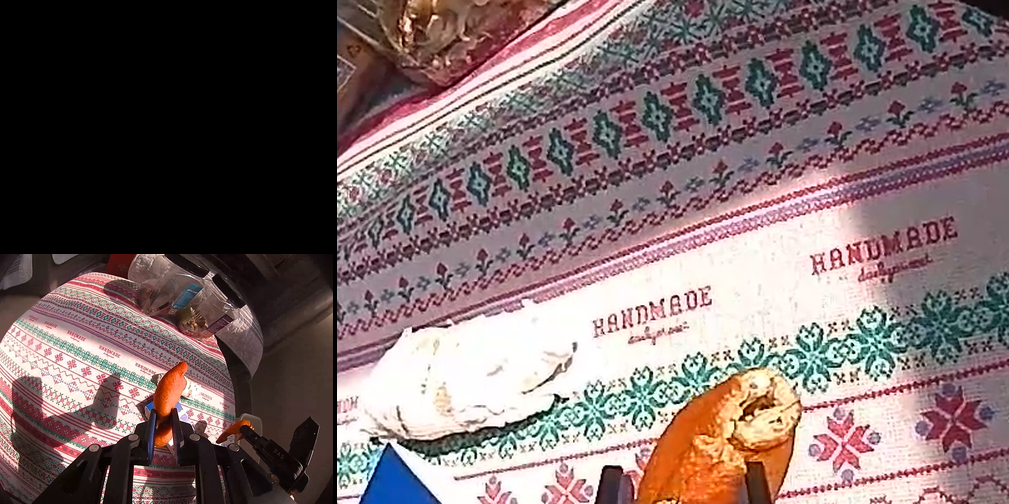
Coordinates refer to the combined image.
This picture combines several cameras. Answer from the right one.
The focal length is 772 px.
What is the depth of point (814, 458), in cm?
19.3
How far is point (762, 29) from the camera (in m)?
0.234
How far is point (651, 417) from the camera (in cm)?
21.9
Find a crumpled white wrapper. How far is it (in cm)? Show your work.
Position in the image: (470, 377)
Opposite edges: (457, 323), (476, 432)
Span in pixels = √((476 − 457)² + (432 − 323)²) = 111 px
Real span ≈ 3.4 cm
Depth = focal length × real span / span in pixels = 772 × 3.4 / 111 = 23.6 cm
